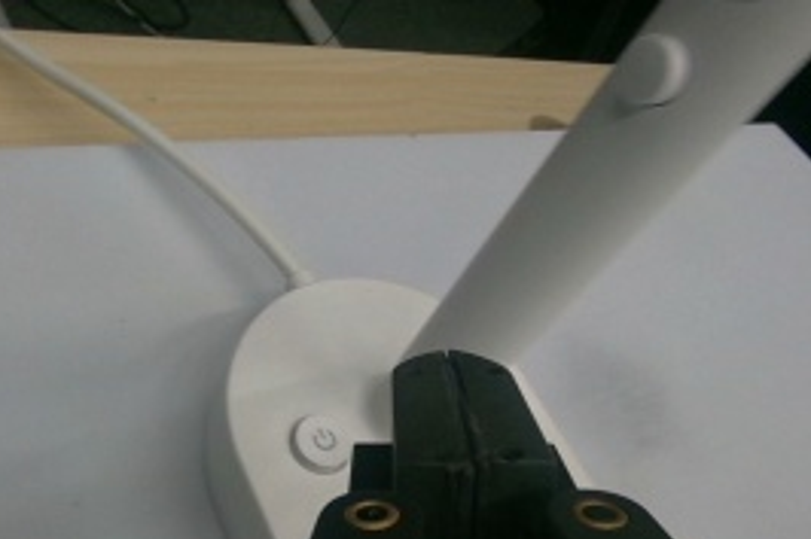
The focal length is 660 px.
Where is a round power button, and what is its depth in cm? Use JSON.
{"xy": [318, 443], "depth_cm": 16.5}
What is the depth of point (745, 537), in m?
0.257
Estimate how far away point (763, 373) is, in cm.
32.6
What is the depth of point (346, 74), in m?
0.367
